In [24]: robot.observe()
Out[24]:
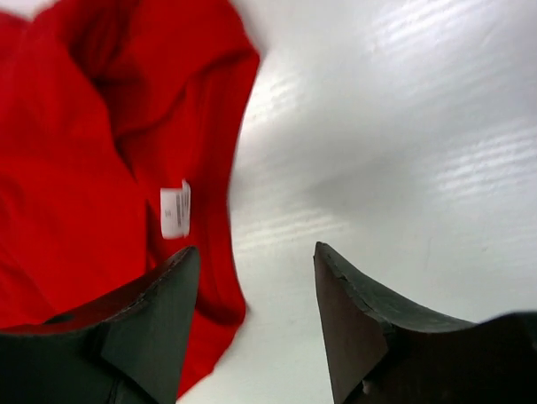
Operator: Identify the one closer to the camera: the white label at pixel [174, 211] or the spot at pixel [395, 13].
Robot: spot at pixel [395, 13]
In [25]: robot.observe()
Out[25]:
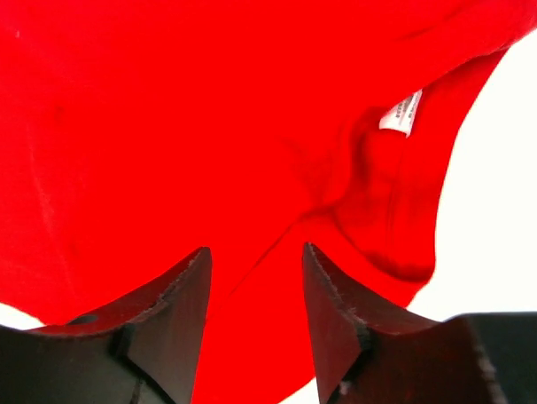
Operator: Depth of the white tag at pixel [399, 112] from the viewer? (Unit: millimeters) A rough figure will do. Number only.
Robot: 183
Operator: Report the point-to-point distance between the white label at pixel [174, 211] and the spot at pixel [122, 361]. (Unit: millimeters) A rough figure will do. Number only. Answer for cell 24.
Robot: 137
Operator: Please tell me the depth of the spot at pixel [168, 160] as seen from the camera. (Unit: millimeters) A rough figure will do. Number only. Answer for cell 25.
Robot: 238
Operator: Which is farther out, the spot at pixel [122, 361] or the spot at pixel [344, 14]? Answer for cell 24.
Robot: spot at pixel [344, 14]
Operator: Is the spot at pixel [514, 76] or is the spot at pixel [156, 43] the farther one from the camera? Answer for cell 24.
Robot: spot at pixel [156, 43]
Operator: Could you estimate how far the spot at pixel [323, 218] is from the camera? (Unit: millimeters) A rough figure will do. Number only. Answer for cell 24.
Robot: 201
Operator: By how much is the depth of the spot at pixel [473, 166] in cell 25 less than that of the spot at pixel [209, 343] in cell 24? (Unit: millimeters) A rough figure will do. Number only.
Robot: 57
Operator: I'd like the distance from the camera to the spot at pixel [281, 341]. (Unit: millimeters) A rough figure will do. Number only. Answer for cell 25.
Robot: 240
